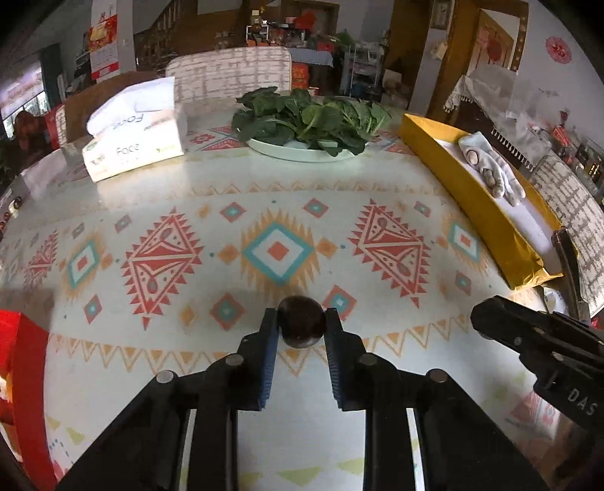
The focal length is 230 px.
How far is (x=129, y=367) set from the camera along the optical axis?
0.334 feet

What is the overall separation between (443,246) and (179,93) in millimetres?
797

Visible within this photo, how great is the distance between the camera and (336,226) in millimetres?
187

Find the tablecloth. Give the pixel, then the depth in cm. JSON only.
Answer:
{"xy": [158, 211], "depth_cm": 18.4}

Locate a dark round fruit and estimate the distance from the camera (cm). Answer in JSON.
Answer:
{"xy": [301, 325], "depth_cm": 11.4}

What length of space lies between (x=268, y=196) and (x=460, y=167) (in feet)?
0.73

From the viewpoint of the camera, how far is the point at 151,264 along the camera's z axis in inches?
5.87

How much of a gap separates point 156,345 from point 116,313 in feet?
0.14

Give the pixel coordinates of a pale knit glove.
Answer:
(498,170)

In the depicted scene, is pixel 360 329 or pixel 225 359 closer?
pixel 225 359

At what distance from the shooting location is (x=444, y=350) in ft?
0.42

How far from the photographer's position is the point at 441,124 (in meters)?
0.33

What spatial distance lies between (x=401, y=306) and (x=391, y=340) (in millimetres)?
26

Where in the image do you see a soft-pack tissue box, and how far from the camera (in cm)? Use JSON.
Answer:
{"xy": [136, 132], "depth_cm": 19.1}

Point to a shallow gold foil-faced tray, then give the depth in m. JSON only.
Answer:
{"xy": [453, 174], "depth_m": 0.229}

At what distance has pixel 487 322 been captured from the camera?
106mm

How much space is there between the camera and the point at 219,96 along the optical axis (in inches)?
22.90

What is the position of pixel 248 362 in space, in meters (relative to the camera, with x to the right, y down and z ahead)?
(-0.020, 0.040, 0.078)

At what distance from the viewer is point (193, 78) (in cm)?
50.9

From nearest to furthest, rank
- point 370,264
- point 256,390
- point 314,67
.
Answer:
point 256,390, point 370,264, point 314,67

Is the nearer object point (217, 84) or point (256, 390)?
point (256, 390)

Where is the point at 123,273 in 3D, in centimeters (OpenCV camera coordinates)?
(-13.8, 1.5, 14.1)
